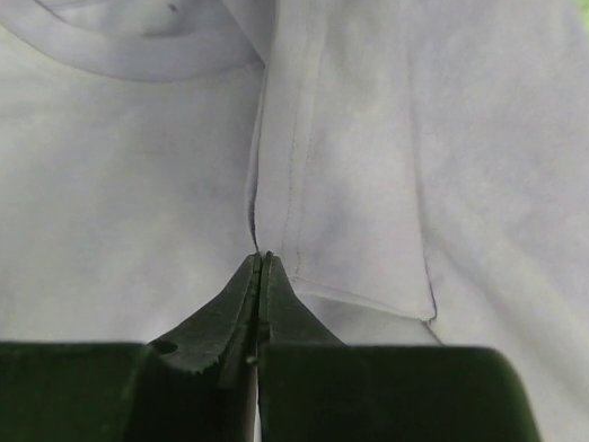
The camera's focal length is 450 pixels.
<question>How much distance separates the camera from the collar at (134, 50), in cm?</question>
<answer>20.4</answer>
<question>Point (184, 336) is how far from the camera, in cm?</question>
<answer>8.0</answer>
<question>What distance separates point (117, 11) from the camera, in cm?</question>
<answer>20.2</answer>
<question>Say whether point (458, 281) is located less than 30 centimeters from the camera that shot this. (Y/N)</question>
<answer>Y</answer>
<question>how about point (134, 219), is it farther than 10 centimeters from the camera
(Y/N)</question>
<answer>Y</answer>
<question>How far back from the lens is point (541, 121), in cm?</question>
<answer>19.8</answer>
